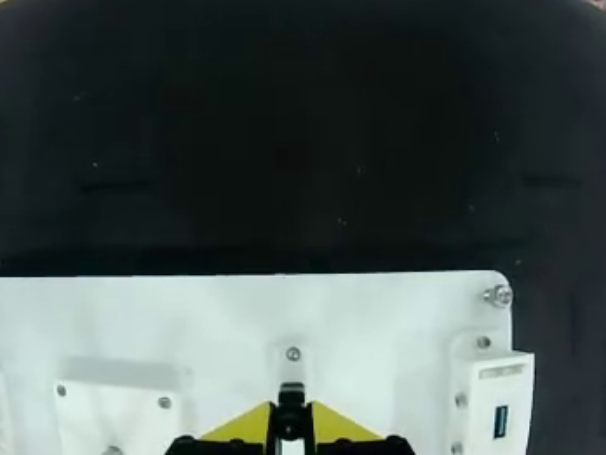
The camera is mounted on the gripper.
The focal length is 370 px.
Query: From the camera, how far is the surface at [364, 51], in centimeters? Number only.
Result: 16.8
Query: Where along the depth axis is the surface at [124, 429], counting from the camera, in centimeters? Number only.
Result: 12.0
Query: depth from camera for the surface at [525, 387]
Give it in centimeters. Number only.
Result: 11.0
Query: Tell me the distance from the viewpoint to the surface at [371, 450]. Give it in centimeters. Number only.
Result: 7.5
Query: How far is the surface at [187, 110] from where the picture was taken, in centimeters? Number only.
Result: 15.9
